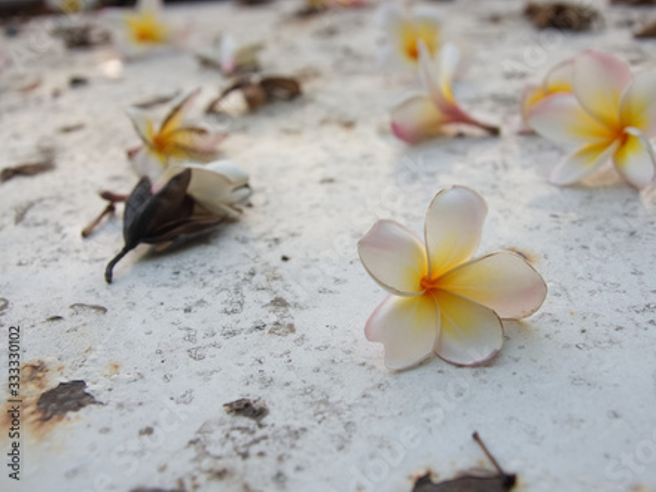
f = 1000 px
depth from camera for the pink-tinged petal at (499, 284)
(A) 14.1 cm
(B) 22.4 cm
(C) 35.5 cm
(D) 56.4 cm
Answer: C
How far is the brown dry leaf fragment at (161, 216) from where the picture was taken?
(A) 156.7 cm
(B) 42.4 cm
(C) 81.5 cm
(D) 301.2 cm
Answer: B
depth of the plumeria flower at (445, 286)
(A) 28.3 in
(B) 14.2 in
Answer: B
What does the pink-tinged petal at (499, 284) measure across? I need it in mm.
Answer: 20 mm
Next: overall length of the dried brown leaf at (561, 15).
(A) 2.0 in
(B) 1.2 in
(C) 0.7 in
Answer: A
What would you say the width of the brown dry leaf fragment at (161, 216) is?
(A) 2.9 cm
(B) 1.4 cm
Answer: A
